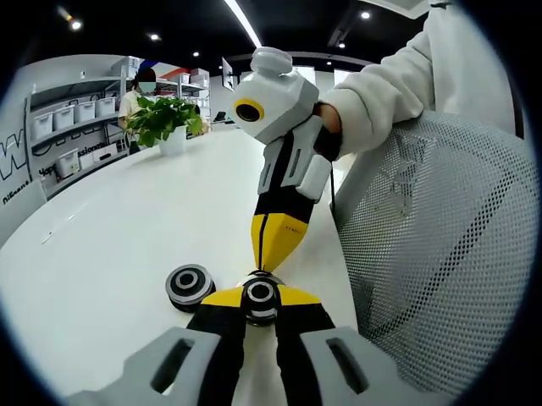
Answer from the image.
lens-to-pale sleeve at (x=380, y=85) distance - 15.1 centimetres
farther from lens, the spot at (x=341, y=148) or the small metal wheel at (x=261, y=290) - the spot at (x=341, y=148)
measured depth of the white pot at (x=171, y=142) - 68.7 centimetres
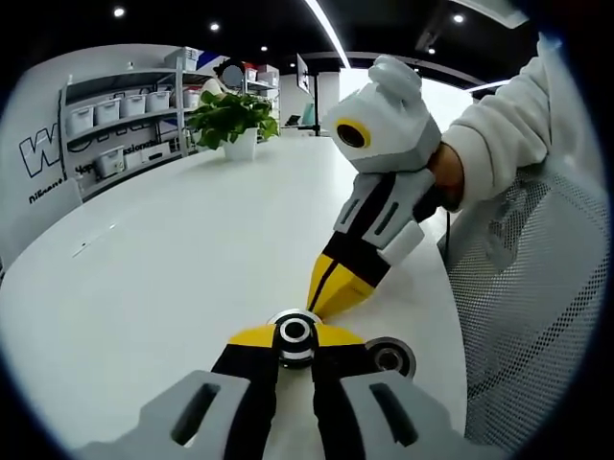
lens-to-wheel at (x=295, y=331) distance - 12.6 centimetres
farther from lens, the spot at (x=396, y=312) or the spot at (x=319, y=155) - the spot at (x=319, y=155)
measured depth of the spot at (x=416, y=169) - 12.1 centimetres
